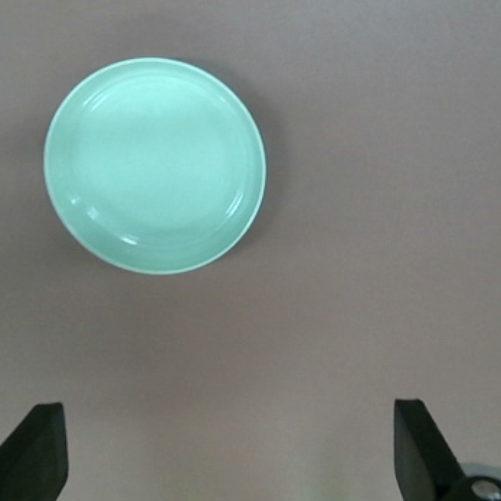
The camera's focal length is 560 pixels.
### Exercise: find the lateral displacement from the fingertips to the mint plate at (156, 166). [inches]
3.5 inches left

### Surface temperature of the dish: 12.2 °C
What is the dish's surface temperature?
The dish's surface temperature is 12.2 °C.

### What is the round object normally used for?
It is normally used for serving or eating food.

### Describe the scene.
A round, glossy mint green plate rests on a plain grey-brown surface, toward the upper left. Two dark gripper fingers reach in from the bottom corners. The rest of the surface looks empty.

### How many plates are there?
One plate.

